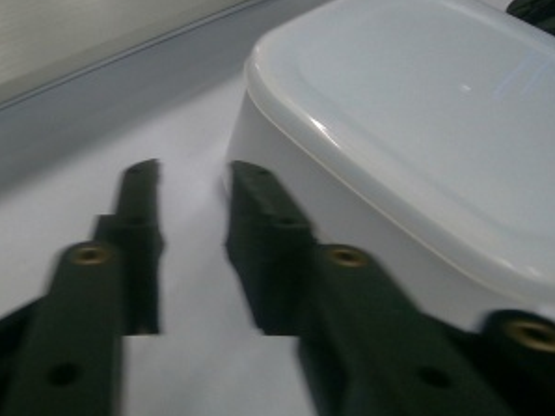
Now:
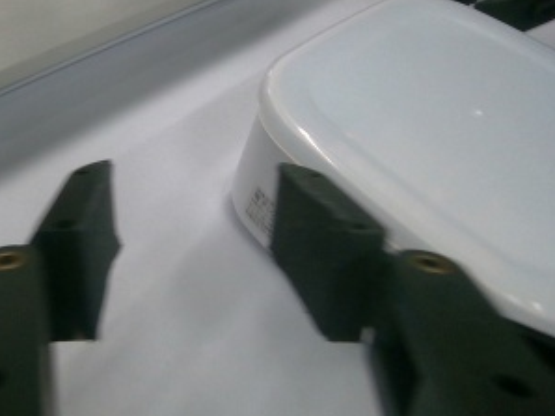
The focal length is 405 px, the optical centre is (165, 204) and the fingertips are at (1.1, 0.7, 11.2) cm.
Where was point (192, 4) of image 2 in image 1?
[214, 12]
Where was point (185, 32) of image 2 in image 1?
[206, 40]
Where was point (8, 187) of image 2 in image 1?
[35, 190]
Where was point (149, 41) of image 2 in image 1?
[169, 49]
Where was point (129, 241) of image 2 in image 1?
[171, 239]
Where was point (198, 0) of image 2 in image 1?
[220, 8]
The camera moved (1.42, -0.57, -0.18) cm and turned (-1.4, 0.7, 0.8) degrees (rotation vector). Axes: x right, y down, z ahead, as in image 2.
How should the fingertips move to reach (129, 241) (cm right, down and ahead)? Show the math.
In image 1: (171, 239)
Lens distortion: small
Without the rotation = (171, 239) rotated by (1.4, -0.7, -0.8) degrees = (166, 229)
Parallax in x = 166 - 129 = 37 px
Pixels from centre = 166 - 165 = 1 px
Depth = (focal length * move right - pixels from centre * move ahead) / parallax = (405 * 1.42 - 1 * (-0.18)) / 37 = (575.1 - (-0.18)) / 37 = 575.28 / 37 = 15.5 cm
Right of the camera = (x - centre x) * depth / focal length = (129 - 165) * 15.5 / 405 = -1.4 cm
Down from the camera = (y - centre y) * depth / focal length = (241 - 204) * 15.5 / 405 = 1.4 cm
From the fingertips = (right, down, depth) - fingertips = (-1.4, 1.4, 15.5) - (1.1, 0.7, 11.2) = (-2.5, 0.7, 4.3) cm
Between the fingers? no
